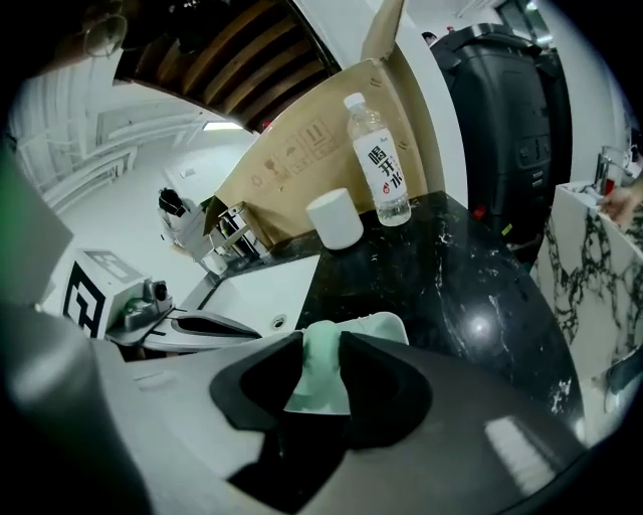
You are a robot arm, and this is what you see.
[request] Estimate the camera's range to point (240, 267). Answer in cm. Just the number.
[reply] 50
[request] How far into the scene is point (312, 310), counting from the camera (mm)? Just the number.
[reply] 206
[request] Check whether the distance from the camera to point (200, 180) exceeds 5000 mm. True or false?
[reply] false
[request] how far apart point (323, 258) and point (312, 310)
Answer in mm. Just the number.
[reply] 117
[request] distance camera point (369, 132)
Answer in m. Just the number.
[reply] 0.18
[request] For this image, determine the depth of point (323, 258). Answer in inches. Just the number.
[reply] 12
